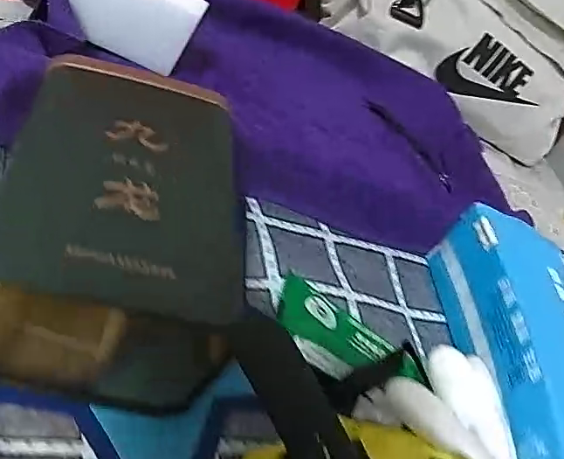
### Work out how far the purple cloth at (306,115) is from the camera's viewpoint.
Around 37.5 centimeters.

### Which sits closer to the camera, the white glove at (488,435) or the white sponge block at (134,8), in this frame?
The white glove.

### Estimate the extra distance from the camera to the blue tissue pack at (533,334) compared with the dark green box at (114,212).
Around 9.2 centimeters.

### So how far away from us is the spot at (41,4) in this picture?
Around 27.6 centimeters.

